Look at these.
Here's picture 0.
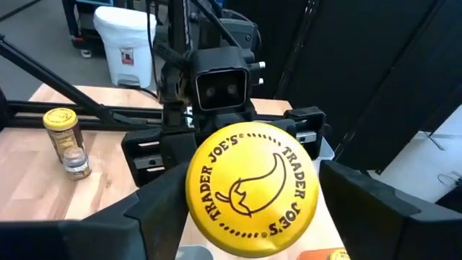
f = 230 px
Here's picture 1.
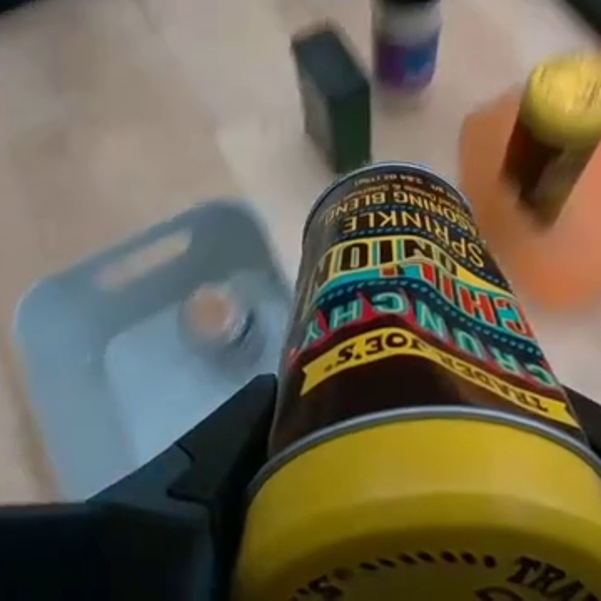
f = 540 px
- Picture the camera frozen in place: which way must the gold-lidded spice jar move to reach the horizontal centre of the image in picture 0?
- Right.
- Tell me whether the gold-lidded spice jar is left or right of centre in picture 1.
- Right.
